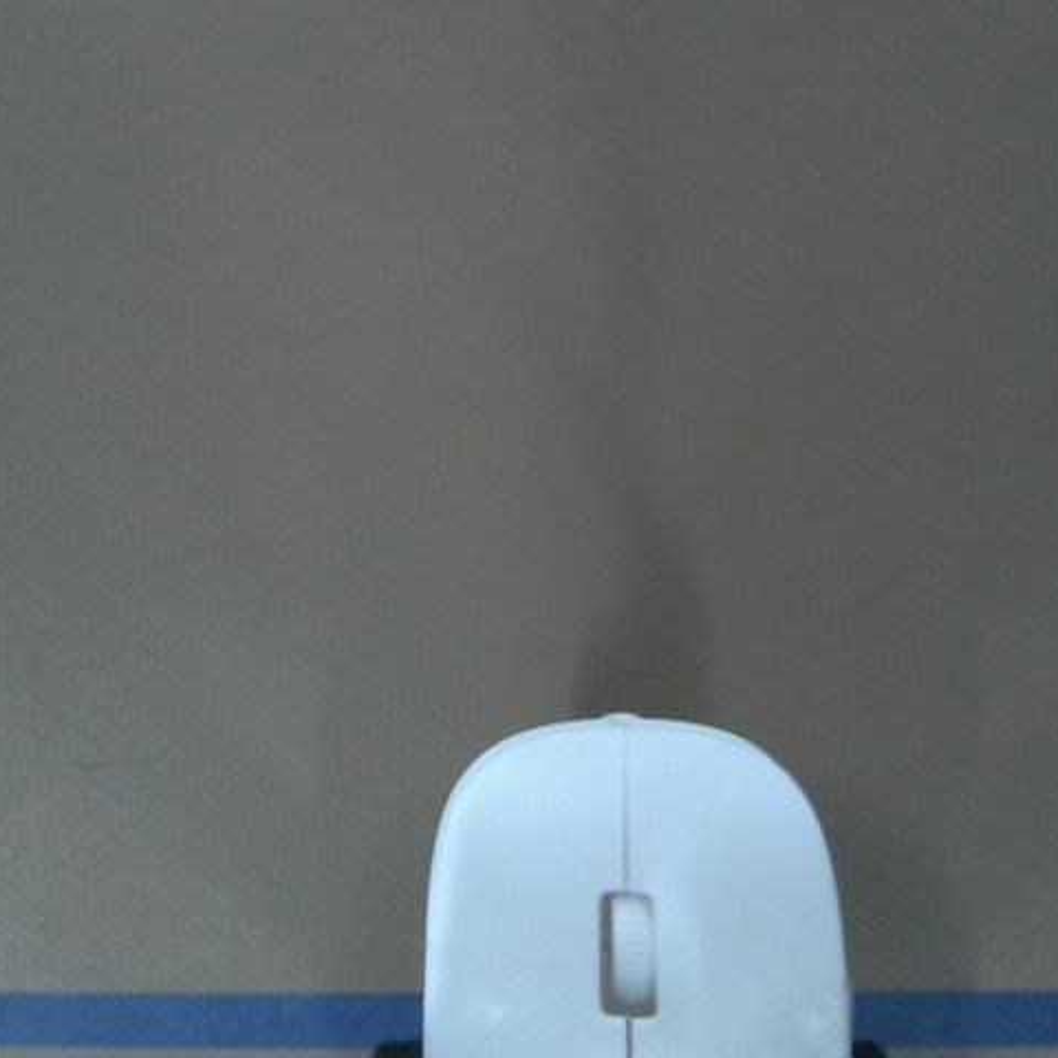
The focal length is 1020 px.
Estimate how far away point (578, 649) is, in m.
0.165
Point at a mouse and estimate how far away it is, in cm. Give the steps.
Position in the image: (635, 898)
Edges: (428, 886), (836, 886)
Size in the image = 836 − 428 = 408 px
Real size ≈ 4.8 cm
Depth = focal length × real size / size in the image = 1020 × 4.8 / 408 = 12.0 cm
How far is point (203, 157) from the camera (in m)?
0.162
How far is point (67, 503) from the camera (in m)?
0.166
